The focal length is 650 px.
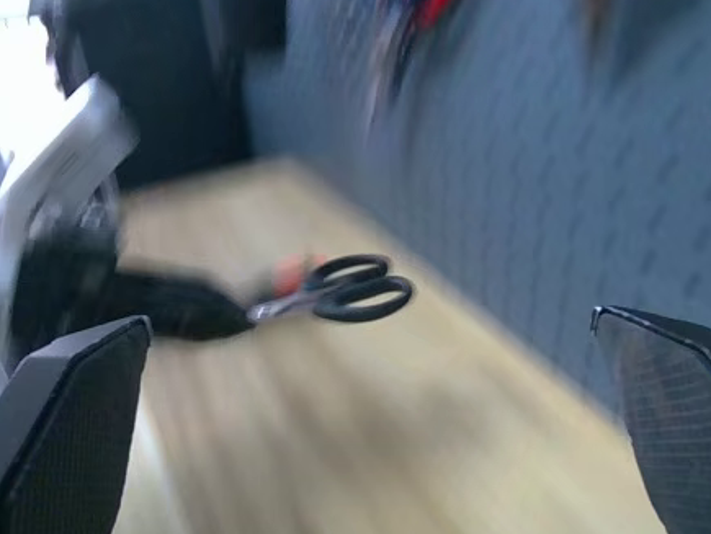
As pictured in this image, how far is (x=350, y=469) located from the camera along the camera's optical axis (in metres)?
0.346

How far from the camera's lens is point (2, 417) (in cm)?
6.9

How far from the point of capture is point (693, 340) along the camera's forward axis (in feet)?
0.276

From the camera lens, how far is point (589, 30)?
11.60 inches

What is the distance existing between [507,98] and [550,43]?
0.044 metres

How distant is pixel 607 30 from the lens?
0.286 metres

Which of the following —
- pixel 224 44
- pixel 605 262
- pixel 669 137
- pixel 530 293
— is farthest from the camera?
pixel 224 44

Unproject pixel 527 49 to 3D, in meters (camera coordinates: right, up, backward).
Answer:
(0.087, 0.110, -0.334)

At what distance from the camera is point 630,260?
12.38 inches

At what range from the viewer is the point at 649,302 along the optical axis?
1.022 ft

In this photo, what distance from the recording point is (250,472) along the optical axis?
0.349 meters

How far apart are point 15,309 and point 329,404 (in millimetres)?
196

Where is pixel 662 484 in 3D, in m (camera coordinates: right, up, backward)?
(0.042, -0.030, -0.090)

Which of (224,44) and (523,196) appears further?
(224,44)

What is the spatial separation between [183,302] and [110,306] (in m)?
0.032

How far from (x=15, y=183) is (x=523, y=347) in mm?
304

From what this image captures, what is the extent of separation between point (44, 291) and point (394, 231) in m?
0.318

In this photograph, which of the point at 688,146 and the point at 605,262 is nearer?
the point at 688,146

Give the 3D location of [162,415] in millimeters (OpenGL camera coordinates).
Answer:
(-120, -93, -391)

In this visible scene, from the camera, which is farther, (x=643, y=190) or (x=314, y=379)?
(x=314, y=379)

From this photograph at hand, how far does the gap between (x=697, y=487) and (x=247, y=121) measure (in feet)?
2.545

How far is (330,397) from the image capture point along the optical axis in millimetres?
394

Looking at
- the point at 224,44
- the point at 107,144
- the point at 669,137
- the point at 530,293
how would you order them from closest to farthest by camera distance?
the point at 107,144 → the point at 669,137 → the point at 530,293 → the point at 224,44
